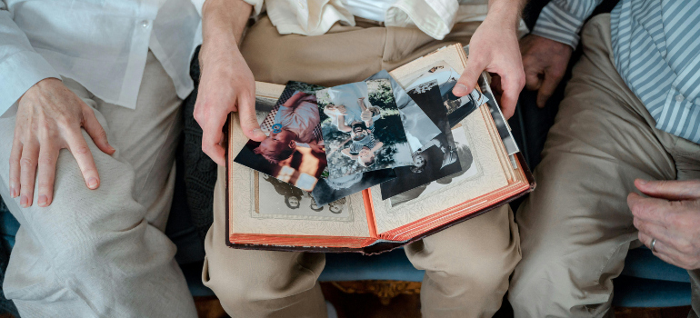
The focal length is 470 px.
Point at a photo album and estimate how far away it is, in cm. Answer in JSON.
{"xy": [369, 162], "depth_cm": 63.1}
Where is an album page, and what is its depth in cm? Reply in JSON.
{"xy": [284, 203], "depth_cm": 62.6}
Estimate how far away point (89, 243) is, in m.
0.68
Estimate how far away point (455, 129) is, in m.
0.65
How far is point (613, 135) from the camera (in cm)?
83.2
